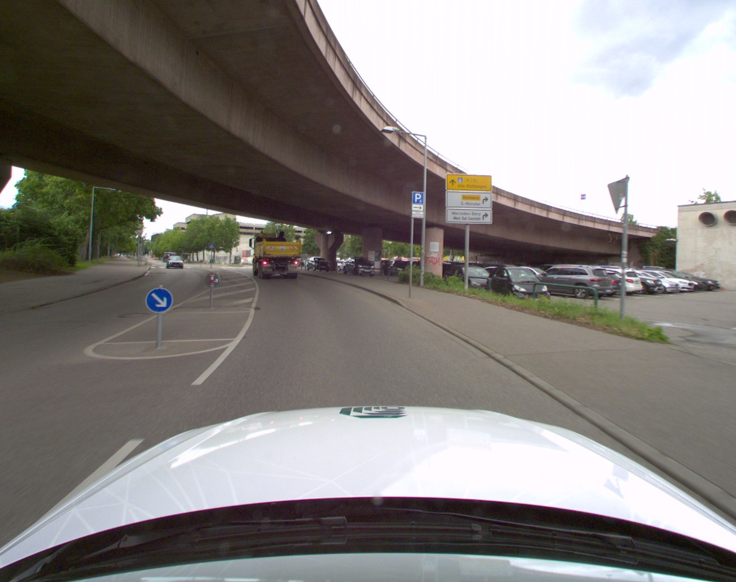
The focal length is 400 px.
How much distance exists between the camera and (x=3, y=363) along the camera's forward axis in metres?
5.88

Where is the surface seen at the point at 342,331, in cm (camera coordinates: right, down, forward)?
(-51, 80, 817)

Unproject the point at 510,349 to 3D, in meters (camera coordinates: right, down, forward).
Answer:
(2.18, 0.88, 6.16)

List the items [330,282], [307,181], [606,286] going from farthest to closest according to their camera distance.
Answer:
[330,282] > [307,181] > [606,286]

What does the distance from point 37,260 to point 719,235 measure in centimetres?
4845

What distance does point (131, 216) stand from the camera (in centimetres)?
5498

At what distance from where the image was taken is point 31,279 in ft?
66.8

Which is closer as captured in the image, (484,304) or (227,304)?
(484,304)

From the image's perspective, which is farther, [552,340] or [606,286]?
[606,286]

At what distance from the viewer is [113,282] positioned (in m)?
21.4

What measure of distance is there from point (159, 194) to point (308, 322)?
87.4 ft

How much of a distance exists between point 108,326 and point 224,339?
11.0ft

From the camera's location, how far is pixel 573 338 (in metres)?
6.83

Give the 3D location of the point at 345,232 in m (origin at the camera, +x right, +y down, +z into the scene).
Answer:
(-2.95, -7.56, 51.11)

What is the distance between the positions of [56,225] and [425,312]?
115ft

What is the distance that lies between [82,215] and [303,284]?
32.3m

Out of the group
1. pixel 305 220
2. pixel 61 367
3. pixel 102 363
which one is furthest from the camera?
pixel 305 220

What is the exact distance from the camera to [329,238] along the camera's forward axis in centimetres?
4845

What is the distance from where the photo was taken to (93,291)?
17.6m

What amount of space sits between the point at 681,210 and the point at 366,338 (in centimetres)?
3647

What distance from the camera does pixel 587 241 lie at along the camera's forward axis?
50.1 metres

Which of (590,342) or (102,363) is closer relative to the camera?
(102,363)

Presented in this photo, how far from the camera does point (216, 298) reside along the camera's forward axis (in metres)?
14.7
